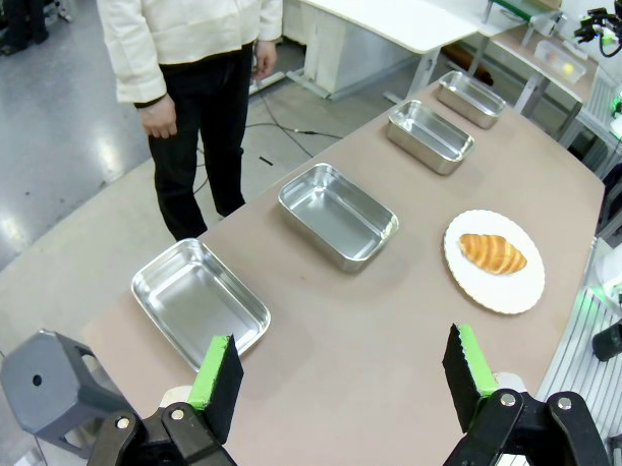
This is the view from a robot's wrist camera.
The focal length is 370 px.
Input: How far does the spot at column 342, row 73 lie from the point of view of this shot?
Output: 2.21 m
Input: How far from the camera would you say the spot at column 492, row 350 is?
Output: 0.54 m
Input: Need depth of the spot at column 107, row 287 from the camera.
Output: 1.43 m
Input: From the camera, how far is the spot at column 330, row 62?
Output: 2.14 m
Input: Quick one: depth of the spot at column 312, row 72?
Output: 2.31 m
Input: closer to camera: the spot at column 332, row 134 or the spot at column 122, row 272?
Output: the spot at column 122, row 272
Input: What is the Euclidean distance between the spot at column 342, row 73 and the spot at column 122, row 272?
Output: 1.73 m
